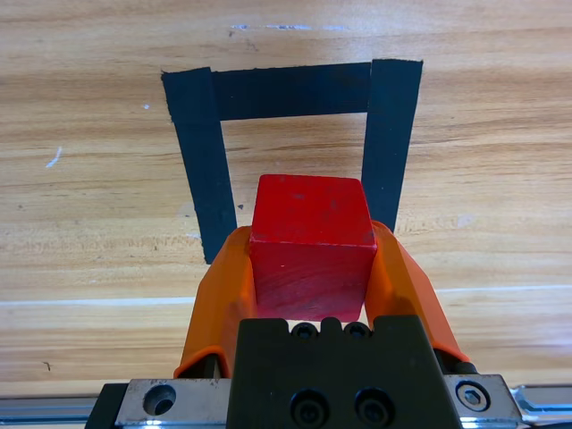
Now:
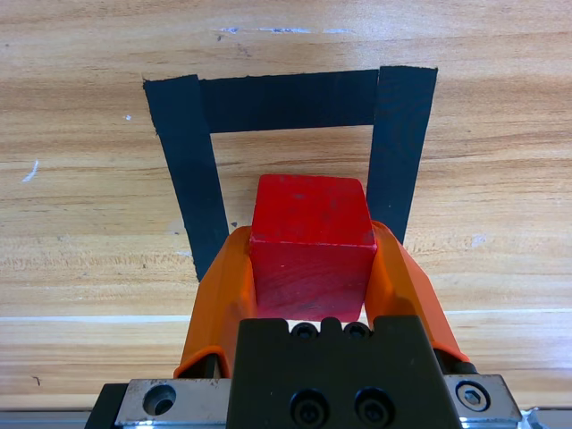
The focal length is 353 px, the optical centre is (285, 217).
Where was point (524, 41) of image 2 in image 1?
[497, 37]
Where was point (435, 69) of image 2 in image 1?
[421, 62]
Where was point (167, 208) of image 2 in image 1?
[179, 192]
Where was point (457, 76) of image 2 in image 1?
[440, 68]
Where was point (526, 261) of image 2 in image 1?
[508, 240]
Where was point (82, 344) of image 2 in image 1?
[93, 328]
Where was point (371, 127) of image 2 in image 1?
[365, 114]
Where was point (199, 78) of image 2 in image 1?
[212, 70]
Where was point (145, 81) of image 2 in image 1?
[163, 73]
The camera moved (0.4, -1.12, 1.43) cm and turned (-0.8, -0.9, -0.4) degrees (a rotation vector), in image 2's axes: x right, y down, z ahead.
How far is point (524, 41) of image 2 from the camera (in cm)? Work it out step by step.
Match in image 1: (497, 37)
Lens distortion: small
Without the rotation = (497, 37) rotated by (0.8, 0.9, 0.4) degrees = (507, 30)
Parallax in x = 507 - 524 = -17 px
Pixels from centre = 507 - 285 = 222 px
Depth = (focal length · move right - pixels from centre · move ahead) / parallax = (353 · 0.4 - 222 · 1.43) / (-17) = (141.2 - 317.46) / (-17) = -176.26 / (-17) = 10.4 cm
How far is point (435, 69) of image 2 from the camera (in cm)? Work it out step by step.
Match in image 1: (421, 62)
Lens distortion: small
Without the rotation = (421, 62) rotated by (0.8, 0.9, 0.4) degrees = (429, 56)
Parallax in y = 56 - 69 = -13 px
Pixels from centre = 56 - 217 = -161 px
Depth = (focal length · move down - pixels from centre · move ahead) / parallax = (353 · (-1.12) - (-161) · 1.43) / (-13) = (-395.36 - (-230.23)) / (-13) = -165.13 / (-13) = 12.7 cm
